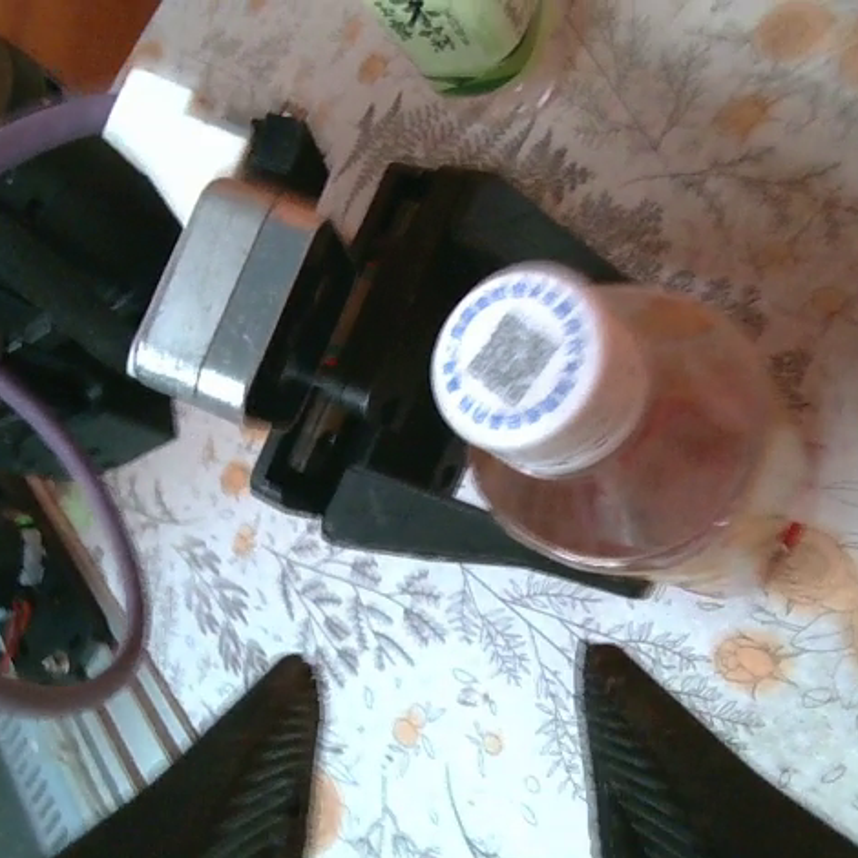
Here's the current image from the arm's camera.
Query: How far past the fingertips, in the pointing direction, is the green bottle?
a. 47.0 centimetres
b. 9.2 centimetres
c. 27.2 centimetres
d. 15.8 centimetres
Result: c
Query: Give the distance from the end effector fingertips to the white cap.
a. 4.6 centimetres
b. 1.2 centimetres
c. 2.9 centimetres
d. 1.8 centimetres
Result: a
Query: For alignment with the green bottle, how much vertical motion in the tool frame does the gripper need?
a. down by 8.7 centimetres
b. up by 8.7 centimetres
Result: b
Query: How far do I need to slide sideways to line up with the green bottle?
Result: Right by 1.2 centimetres
